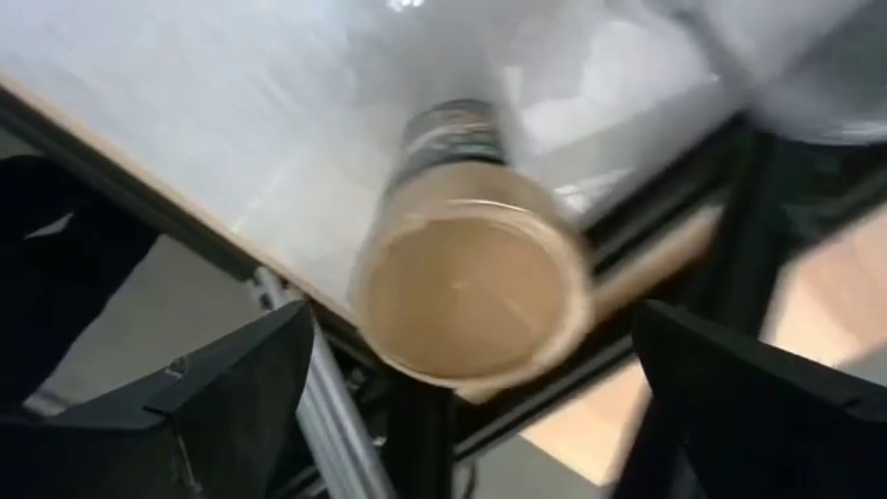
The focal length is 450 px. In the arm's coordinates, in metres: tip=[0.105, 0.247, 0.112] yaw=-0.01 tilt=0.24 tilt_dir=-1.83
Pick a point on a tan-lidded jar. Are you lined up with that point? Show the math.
Tan-lidded jar: at (471, 283)
Going straight down, the gripper lands at: (482, 291)
Offset right in the picture: about -0.003 m
Offset up in the picture: about 0.003 m
Picture right, in the arm's axes = (cos(yaw), sin(yaw)) = (cos(-0.01), sin(-0.01)) = (1.000, -0.010)
Picture up, in the arm's axes = (-sin(yaw), cos(yaw)) = (0.010, 1.000)
Move = offset right * picture right + offset up * picture up = -0.003 * (1.000, -0.010) + 0.003 * (0.010, 1.000) = (-0.003, 0.003) m
Target = tip + move = (0.105, 0.247) + (-0.003, 0.003) = (0.102, 0.250) m
Distance to move = sqrt((-0.003)^2 + 0.003^2) = 0.004 m
Lined up (within 0.02 m)? 0.004 < 0.02, so yes
